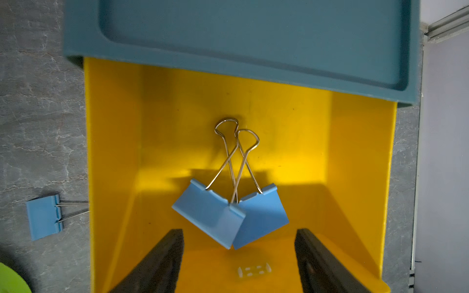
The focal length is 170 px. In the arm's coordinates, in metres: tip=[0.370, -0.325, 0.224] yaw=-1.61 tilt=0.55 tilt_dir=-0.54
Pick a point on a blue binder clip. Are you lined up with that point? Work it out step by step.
Blue binder clip: pixel (217, 217)
Going straight down, the gripper lands at: (203, 175)
Gap right in the picture ≈ -0.005 m, ignoring height (the point only appears right of the landing spot because of the viewpoint)
Gap up in the picture ≈ -0.002 m
Picture right, in the arm's axes = (cos(yaw), sin(yaw)) = (cos(-1.61), sin(-1.61)) = (-0.039, -0.999)
Picture up, in the arm's axes = (-sin(yaw), cos(yaw)) = (0.999, -0.039)
Move = gap right · picture right + gap up · picture up = -0.005 · (-0.039, -0.999) + (-0.002) · (0.999, -0.039) = (-0.002, 0.005) m
Goal = tip + move = (0.370, -0.325) + (-0.002, 0.005) = (0.368, -0.320) m
Length of the move = √((-0.002)² + 0.005²) = 0.005 m
Lined up (within 0.02 m)? 0.005 < 0.02, so yes
